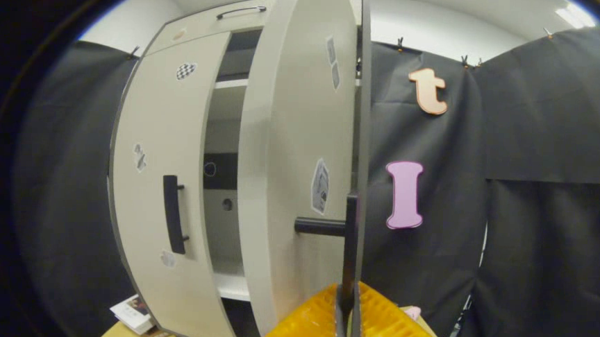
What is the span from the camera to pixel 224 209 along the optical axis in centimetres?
70.5

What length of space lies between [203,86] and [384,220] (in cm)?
83.8

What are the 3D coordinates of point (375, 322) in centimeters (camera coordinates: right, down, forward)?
(3.1, 7.9, 7.4)

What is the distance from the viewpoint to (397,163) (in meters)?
0.855

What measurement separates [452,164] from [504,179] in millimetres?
275

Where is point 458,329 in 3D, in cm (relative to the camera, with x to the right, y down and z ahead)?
(91.9, 109.9, 73.5)

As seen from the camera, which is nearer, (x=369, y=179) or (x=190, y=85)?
(x=190, y=85)

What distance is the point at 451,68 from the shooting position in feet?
3.029

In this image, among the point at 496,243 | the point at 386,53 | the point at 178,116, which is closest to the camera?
the point at 178,116

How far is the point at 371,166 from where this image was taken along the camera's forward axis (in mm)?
876

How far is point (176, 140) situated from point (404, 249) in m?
0.958

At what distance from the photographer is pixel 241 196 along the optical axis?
0.381ft

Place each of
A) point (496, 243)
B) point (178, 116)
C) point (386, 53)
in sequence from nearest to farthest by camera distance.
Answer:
point (178, 116) → point (496, 243) → point (386, 53)

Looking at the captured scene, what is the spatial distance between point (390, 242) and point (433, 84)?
0.908 metres

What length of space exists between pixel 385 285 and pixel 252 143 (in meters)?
1.031

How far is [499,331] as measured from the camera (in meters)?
0.422

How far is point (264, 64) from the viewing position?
11.7 cm

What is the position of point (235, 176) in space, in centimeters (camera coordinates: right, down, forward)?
(-21.4, 2.4, 71.0)

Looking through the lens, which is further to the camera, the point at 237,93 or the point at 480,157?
the point at 480,157

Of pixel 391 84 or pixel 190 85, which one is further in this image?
pixel 391 84

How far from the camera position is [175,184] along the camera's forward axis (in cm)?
32.6

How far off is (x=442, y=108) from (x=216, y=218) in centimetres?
110.6

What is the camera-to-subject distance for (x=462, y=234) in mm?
811
